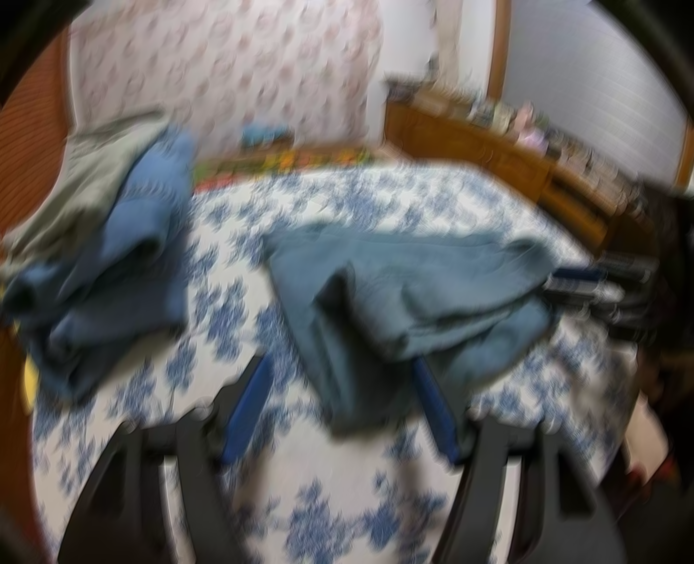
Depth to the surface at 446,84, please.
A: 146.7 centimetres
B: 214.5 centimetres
A
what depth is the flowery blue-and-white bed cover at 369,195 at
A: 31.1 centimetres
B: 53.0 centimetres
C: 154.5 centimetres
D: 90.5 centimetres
A
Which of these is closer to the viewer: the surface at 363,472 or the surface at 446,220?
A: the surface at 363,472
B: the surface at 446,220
A
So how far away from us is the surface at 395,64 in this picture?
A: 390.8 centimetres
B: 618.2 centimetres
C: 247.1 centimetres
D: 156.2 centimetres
D
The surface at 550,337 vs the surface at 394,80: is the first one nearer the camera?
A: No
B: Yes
B
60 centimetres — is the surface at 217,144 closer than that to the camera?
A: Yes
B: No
B
